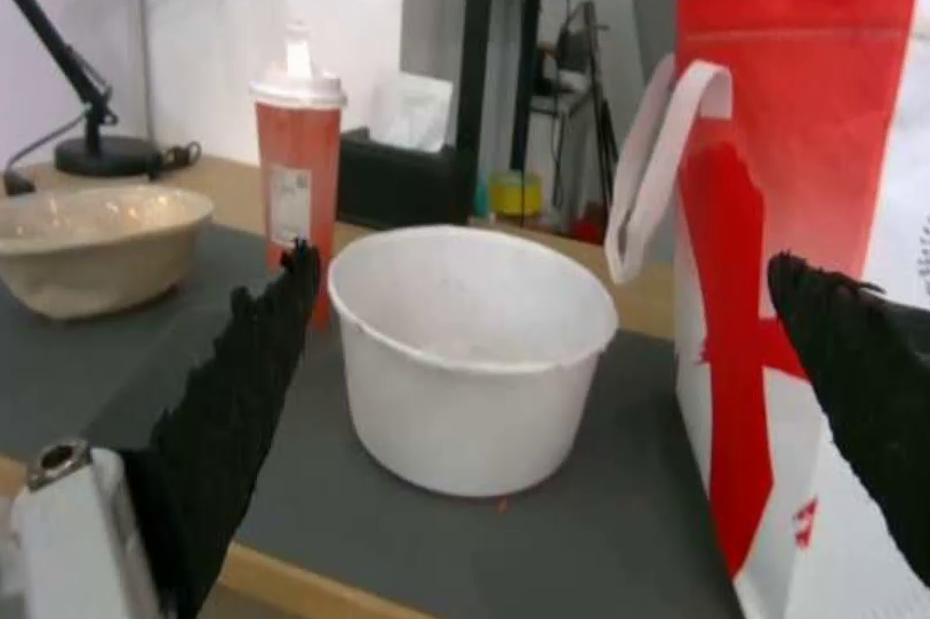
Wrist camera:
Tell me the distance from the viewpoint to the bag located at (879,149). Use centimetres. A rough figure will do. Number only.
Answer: 27
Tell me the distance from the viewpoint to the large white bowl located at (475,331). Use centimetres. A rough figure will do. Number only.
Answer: 55
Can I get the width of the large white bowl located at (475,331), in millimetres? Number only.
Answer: 184
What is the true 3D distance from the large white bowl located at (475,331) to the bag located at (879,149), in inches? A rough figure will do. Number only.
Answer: 14
